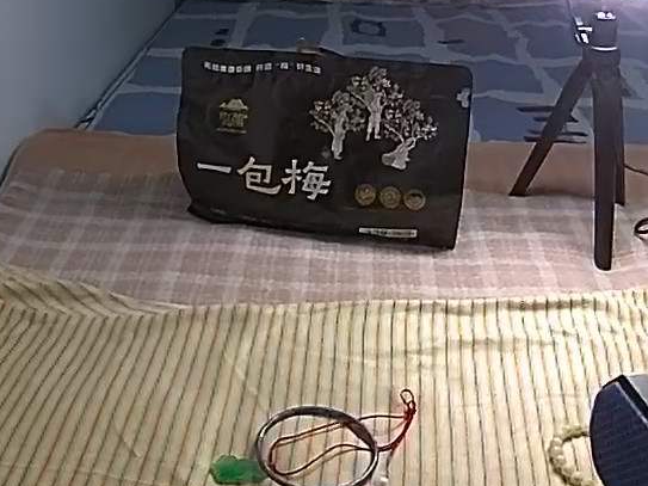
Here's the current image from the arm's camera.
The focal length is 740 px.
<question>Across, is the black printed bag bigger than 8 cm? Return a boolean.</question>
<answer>True</answer>
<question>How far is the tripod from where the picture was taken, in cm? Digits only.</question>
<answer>54.6</answer>
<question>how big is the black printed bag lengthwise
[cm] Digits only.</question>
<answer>23.4</answer>
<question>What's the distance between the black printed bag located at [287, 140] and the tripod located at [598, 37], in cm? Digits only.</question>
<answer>26.6</answer>
